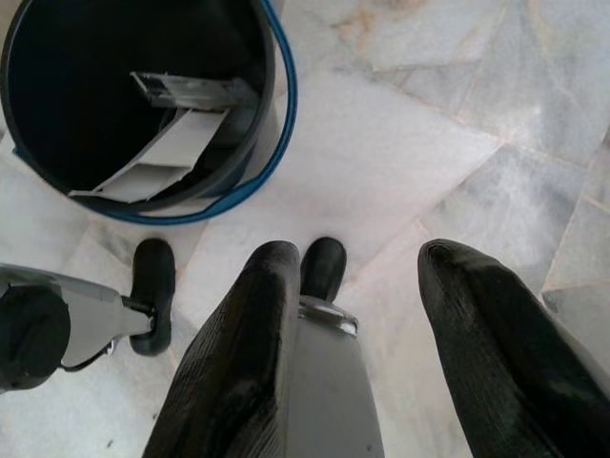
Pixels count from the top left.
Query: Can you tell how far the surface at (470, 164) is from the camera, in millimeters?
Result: 642
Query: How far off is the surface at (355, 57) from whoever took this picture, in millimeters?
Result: 651
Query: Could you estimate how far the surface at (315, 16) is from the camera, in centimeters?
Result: 65.3
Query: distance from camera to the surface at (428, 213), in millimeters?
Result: 647
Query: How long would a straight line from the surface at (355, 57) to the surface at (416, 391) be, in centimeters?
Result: 57.9
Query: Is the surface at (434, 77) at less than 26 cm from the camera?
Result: No.
